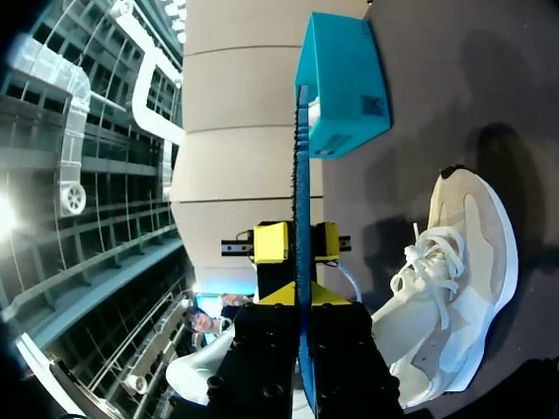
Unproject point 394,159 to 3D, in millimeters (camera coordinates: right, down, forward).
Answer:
(210, -93, 333)

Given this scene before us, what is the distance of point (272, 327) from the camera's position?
72mm

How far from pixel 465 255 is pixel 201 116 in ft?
6.87

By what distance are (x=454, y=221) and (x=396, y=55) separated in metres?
0.32

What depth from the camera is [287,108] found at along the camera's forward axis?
1772 mm

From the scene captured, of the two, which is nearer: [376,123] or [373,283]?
[376,123]

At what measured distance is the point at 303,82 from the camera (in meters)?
0.65

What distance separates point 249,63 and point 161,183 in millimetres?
5654

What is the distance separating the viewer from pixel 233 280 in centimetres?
209.8

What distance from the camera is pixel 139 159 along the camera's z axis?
16.297 feet

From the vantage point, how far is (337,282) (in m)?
0.73

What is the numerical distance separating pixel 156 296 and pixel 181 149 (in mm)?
6239

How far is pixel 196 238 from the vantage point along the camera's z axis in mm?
1831

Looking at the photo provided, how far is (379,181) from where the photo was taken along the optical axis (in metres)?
0.40

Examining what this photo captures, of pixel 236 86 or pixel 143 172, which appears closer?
pixel 236 86

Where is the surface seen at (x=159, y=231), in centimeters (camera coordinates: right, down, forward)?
(-420.1, 77.0, 635.1)

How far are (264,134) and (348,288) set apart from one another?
1573 millimetres

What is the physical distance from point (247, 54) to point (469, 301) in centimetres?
209.7

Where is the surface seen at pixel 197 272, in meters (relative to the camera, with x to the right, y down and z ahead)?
(-0.906, 0.672, 2.060)

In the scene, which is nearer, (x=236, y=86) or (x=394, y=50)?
(x=394, y=50)

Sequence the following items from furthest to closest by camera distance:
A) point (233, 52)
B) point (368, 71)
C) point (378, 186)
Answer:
point (233, 52)
point (378, 186)
point (368, 71)

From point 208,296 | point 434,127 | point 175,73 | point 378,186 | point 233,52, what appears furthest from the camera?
point 175,73

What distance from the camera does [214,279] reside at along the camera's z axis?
207.9 cm
